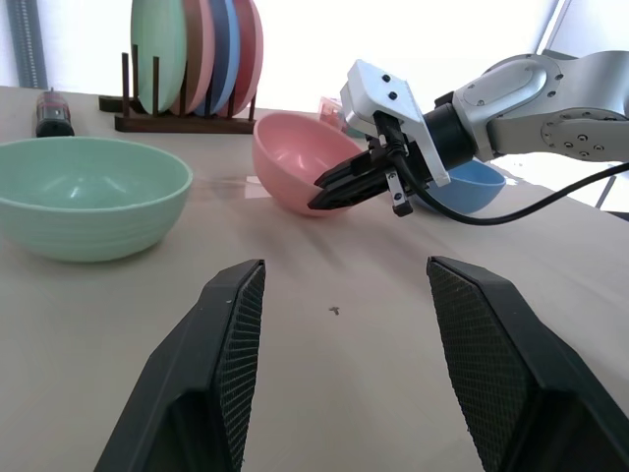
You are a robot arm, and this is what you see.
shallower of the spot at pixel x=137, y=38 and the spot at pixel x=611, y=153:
the spot at pixel x=611, y=153
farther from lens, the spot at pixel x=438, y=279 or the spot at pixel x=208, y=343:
the spot at pixel x=438, y=279
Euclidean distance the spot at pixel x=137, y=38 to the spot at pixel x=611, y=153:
584mm
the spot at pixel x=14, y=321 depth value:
205mm
